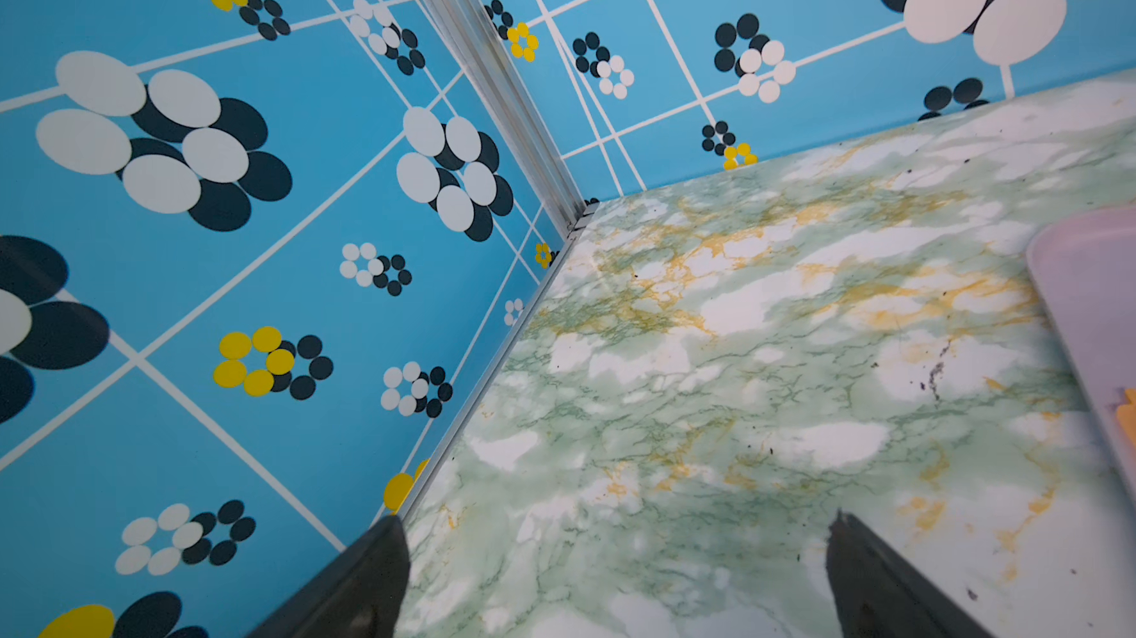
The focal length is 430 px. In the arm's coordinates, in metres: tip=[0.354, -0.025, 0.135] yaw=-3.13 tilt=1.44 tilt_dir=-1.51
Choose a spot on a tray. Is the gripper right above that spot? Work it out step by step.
Tray: pixel (1117, 279)
Spot straight below the gripper: below the image
Error right in the image ≈ 0.219 m
Error up in the image ≈ 0.123 m
Image right, in the arm's axes = (cos(yaw), sin(yaw)) = (cos(-3.13), sin(-3.13)) = (-1.000, -0.012)
Image up, in the arm's axes = (-sin(yaw), cos(yaw)) = (0.012, -1.000)
Move = error right × image right + error up × image up = 0.219 × (-1.000, -0.012) + 0.123 × (0.012, -1.000) = (-0.218, -0.126) m
Goal = tip + move = (0.354, -0.025) + (-0.218, -0.126) = (0.136, -0.151) m
Length of the move = √((-0.218)² + (-0.126)²) = 0.252 m
Lined up (within 0.02 m)? 0.252 ≥ 0.02, so no
